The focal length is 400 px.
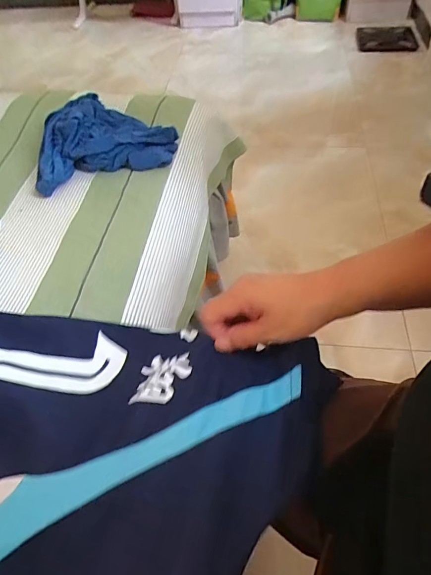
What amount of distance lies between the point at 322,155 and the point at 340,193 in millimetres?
163

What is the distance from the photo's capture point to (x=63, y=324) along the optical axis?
1.398 ft

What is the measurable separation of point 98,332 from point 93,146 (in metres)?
0.31

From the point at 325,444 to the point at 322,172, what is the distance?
1.13 metres

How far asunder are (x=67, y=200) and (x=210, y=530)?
46.2 centimetres

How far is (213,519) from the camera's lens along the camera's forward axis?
313mm

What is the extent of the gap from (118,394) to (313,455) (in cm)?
18.2

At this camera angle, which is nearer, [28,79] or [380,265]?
[380,265]

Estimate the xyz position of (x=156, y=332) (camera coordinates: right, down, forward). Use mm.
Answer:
(-60, 45, 401)

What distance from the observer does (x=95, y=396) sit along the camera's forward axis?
1.228 feet

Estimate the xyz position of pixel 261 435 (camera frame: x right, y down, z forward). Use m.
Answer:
(0.039, 0.125, 0.335)

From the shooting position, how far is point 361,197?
1294mm

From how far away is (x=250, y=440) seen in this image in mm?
334

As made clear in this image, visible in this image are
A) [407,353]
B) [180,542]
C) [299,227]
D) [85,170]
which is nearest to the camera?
[180,542]

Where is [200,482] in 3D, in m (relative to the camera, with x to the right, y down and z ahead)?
(-0.012, 0.159, 0.324)

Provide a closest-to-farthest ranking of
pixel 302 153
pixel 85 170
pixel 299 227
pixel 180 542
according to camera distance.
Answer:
pixel 180 542
pixel 85 170
pixel 299 227
pixel 302 153

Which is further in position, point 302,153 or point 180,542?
point 302,153

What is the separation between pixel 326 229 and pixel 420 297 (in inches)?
36.56

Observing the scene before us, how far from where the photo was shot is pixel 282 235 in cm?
117.3

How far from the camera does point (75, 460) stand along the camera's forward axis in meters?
0.33

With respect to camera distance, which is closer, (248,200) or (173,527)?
(173,527)

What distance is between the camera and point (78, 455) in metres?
0.33

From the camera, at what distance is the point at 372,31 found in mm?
2202
